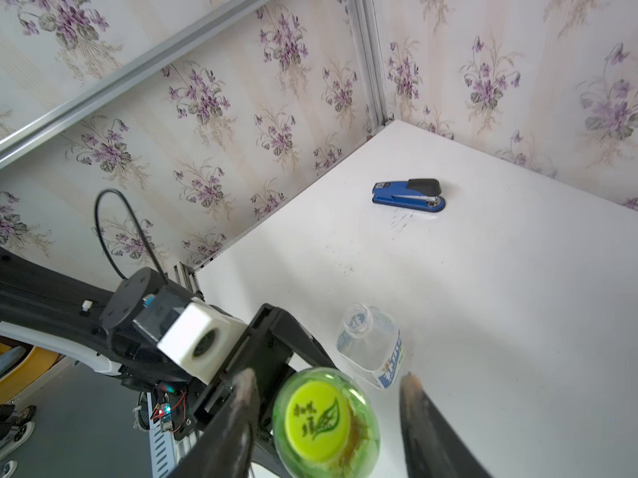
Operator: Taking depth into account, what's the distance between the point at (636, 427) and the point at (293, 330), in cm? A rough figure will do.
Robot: 40
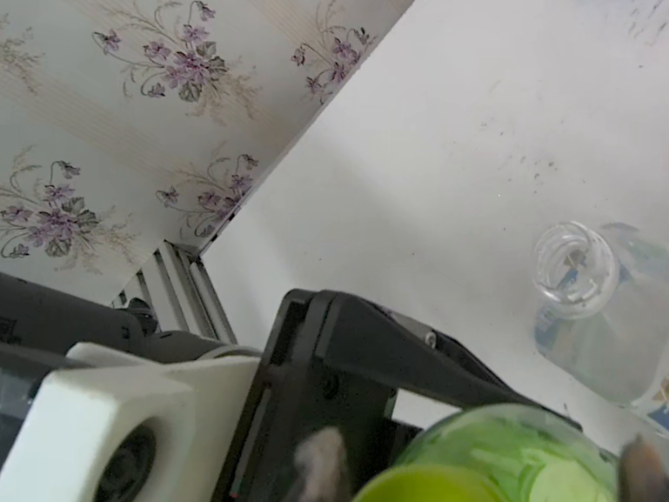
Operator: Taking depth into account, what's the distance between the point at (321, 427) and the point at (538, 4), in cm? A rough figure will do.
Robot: 46
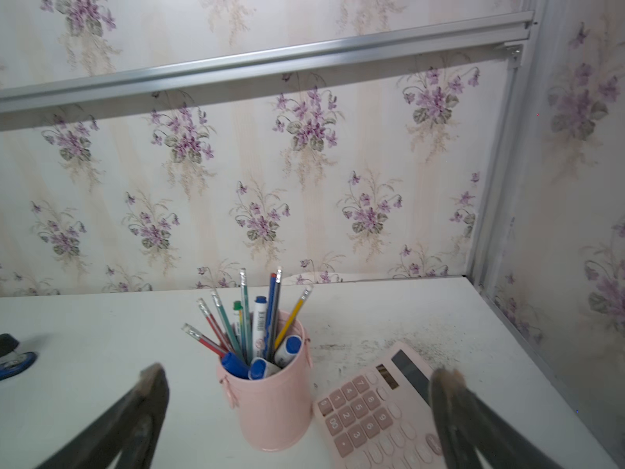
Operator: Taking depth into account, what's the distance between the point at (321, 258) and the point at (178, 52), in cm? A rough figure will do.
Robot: 44
